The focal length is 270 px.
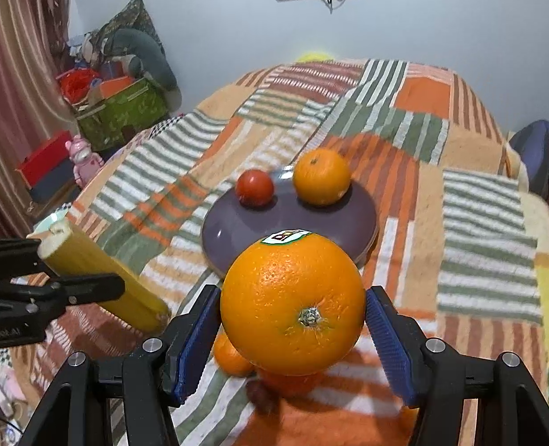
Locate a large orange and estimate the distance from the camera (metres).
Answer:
(293, 305), 0.092 metres

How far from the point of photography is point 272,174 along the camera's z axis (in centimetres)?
35.8

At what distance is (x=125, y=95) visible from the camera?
4.136ft

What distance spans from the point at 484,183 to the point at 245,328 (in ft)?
1.19

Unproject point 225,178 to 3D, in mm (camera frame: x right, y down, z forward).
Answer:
(-74, -67, 406)

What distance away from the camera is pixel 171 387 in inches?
2.43

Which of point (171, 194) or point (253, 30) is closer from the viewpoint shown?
point (171, 194)

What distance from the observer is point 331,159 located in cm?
29.4

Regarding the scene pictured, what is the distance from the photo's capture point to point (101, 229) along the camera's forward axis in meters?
0.38

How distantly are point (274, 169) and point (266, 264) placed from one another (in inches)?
10.93

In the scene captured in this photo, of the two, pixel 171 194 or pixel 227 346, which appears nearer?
pixel 227 346

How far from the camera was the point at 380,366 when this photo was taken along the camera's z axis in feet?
0.57

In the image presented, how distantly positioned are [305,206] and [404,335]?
253 millimetres

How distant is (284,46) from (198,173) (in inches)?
44.53

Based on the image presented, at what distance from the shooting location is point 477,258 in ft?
0.72

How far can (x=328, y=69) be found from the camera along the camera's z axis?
1.893ft

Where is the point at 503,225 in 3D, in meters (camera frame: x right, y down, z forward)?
(0.275, 0.003, 0.246)

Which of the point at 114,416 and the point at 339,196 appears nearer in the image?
the point at 114,416
